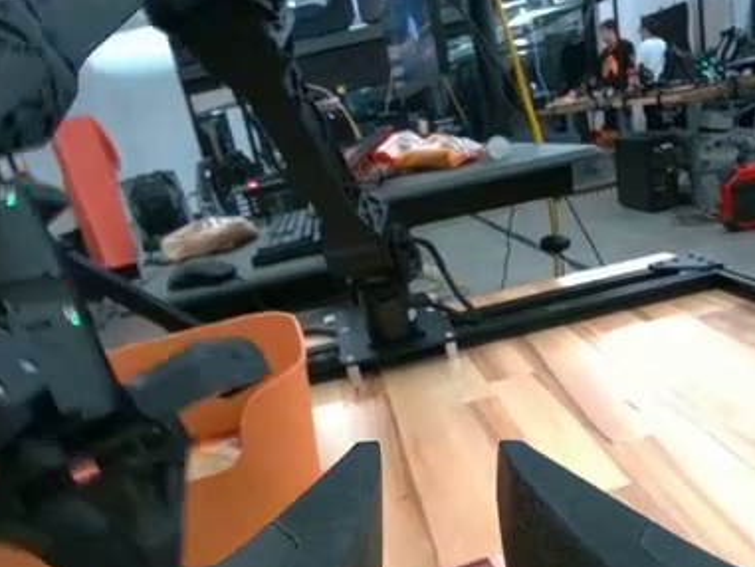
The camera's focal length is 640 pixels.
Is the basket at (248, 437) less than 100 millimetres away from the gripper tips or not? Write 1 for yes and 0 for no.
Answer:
0
